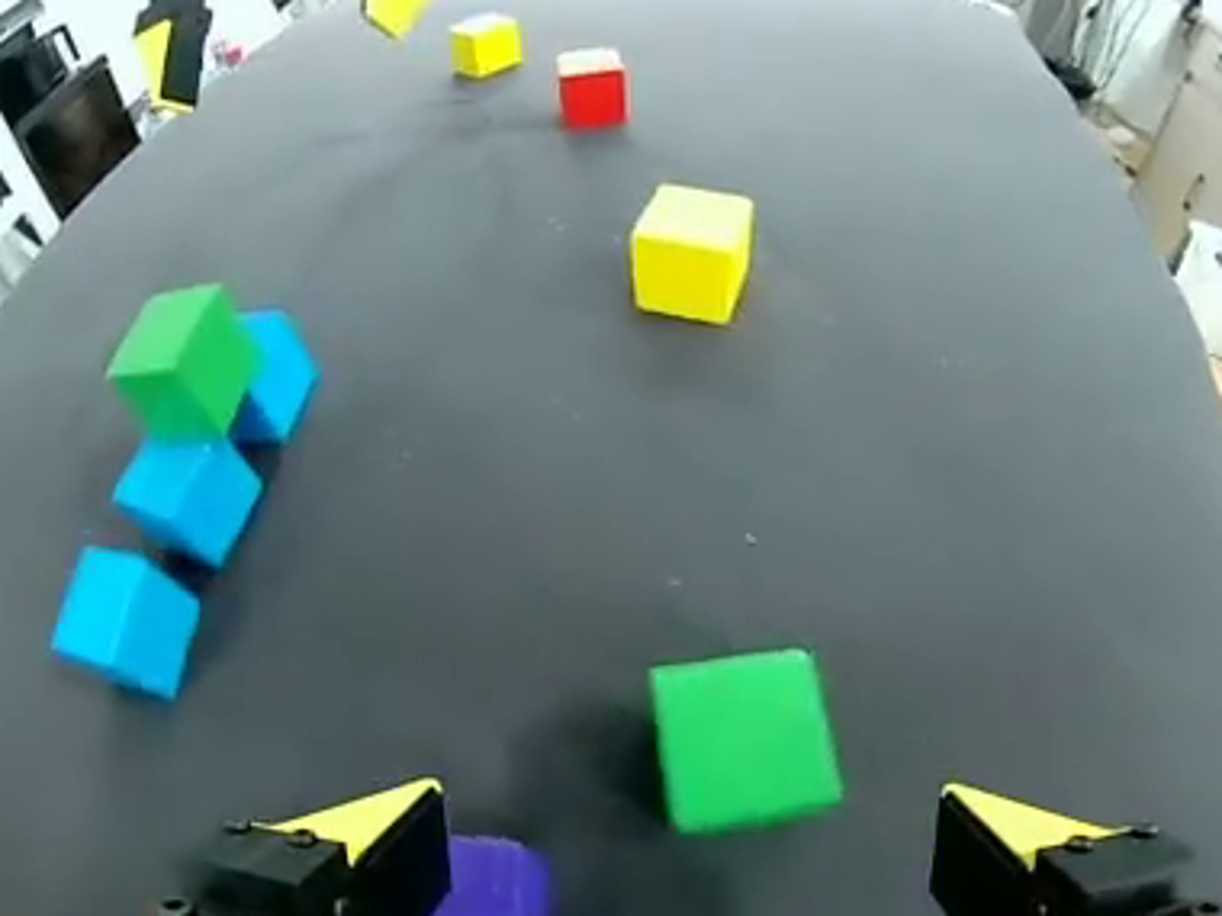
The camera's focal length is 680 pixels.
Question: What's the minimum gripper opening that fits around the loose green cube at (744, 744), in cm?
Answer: 3.3 centimeters

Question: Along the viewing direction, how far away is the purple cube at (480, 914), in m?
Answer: 0.103 meters

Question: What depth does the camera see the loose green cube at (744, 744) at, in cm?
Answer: 11.9 centimeters

